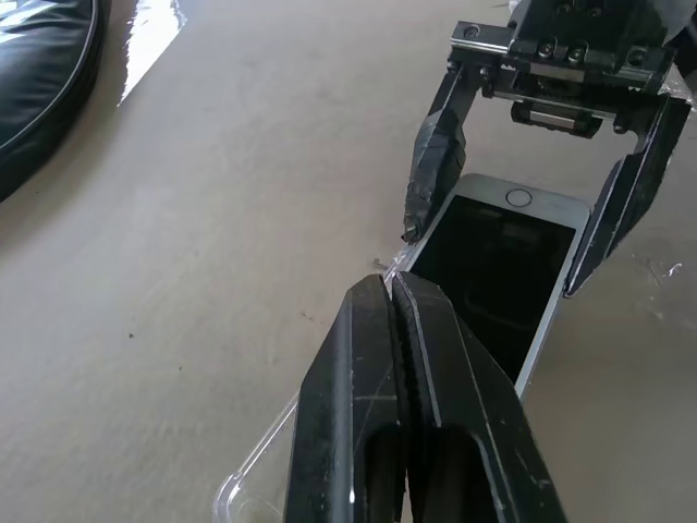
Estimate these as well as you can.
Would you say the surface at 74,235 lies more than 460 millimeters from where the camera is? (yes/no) No
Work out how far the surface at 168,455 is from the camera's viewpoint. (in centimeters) 14.1 centimeters
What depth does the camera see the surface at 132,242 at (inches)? 7.8 inches
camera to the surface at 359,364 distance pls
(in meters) 0.064 meters
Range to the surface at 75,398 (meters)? 0.153 meters
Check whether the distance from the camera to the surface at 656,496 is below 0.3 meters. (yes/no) Yes
